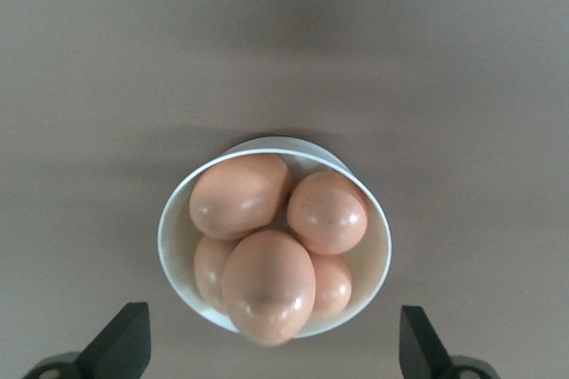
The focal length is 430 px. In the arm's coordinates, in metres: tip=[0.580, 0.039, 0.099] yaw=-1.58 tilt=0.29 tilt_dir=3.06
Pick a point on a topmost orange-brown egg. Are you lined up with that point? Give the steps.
Topmost orange-brown egg: pixel (269, 286)
Going straight down, the gripper lands at: (284, 260)
Gap right in the image ≈ -0.007 m
Gap up in the image ≈ -0.007 m
Image right, in the arm's axes = (cos(yaw), sin(yaw)) = (cos(-1.58), sin(-1.58)) = (-0.009, -1.000)
Image up, in the arm's axes = (-sin(yaw), cos(yaw)) = (1.000, -0.009)
Move = gap right · image right + gap up · image up = -0.007 · (-0.009, -1.000) + (-0.007) · (1.000, -0.009) = (-0.007, 0.007) m
Target = tip + move = (0.580, 0.039) + (-0.007, 0.007) = (0.573, 0.046) m
Length of the move = √((-0.007)² + 0.007²) = 0.010 m
Lined up (within 0.02 m)? 0.010 < 0.02, so yes
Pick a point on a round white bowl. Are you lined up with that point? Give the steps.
Round white bowl: pixel (378, 263)
Going straight down, the gripper lands at: (284, 260)
Gap right in the image ≈ 0.047 m
Gap up in the image ≈ -0.021 m
Image right, in the arm's axes = (cos(yaw), sin(yaw)) = (cos(-1.58), sin(-1.58)) = (-0.009, -1.000)
Image up, in the arm's axes = (-sin(yaw), cos(yaw)) = (1.000, -0.009)
Move = gap right · image right + gap up · image up = 0.047 · (-0.009, -1.000) + (-0.021) · (1.000, -0.009) = (-0.021, -0.047) m
Target = tip + move = (0.580, 0.039) + (-0.021, -0.047) = (0.559, -0.008) m
Length of the move = √((-0.021)² + (-0.047)²) = 0.051 m
Lined up (within 0.02 m)? 0.051 ≥ 0.02, so no
